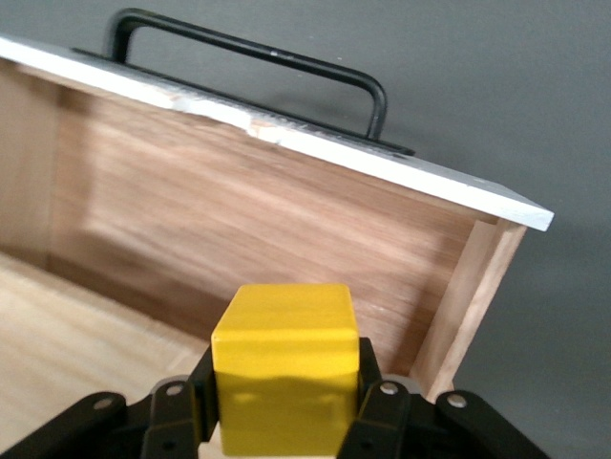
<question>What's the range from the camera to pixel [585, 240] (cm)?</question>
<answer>32.6 centimetres</answer>
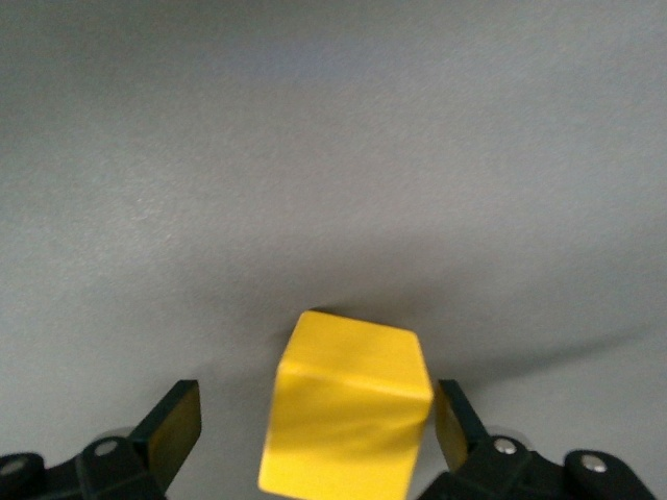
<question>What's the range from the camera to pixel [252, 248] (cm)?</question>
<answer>16.9 centimetres</answer>
